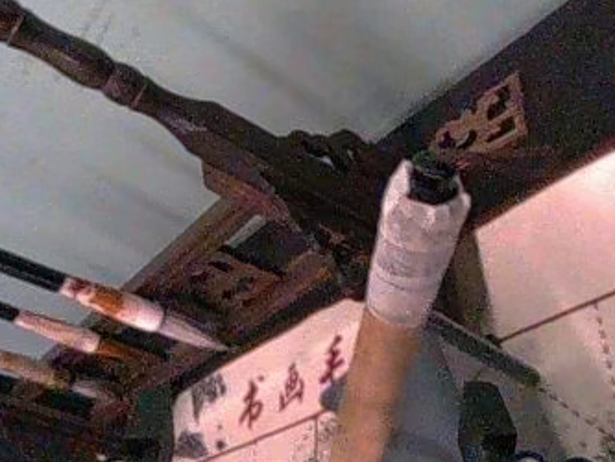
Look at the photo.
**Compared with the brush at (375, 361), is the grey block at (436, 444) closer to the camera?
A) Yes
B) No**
B) No

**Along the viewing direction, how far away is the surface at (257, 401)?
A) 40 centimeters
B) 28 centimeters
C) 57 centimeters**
A) 40 centimeters

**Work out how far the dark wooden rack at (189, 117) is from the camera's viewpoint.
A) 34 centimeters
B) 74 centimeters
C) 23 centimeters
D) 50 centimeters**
C) 23 centimeters

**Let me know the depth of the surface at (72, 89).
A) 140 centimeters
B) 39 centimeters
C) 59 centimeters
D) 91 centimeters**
B) 39 centimeters

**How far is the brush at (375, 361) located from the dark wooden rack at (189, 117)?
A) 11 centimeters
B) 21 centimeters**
A) 11 centimeters

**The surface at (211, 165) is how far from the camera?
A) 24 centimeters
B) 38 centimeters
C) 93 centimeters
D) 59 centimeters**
A) 24 centimeters

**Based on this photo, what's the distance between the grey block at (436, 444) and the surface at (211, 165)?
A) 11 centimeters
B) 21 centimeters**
A) 11 centimeters

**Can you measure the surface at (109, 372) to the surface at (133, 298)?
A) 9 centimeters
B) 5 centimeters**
A) 9 centimeters

